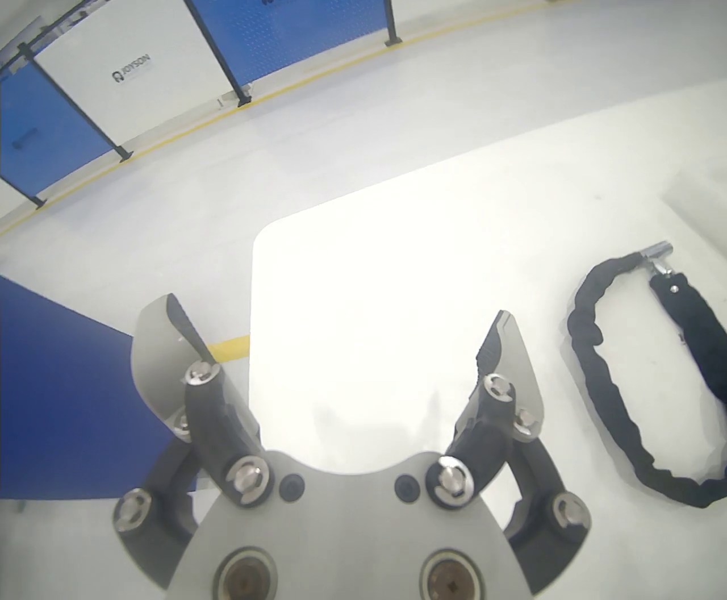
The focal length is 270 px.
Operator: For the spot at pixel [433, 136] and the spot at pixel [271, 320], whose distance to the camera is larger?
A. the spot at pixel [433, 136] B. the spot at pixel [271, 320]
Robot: A
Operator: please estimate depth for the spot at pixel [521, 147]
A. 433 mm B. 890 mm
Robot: A
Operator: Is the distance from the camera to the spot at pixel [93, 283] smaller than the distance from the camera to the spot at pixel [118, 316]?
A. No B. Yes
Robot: A
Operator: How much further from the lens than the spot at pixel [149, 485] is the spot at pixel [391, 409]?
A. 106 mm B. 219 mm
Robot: B
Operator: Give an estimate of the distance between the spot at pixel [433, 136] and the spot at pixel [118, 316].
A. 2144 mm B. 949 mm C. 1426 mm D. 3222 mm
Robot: A
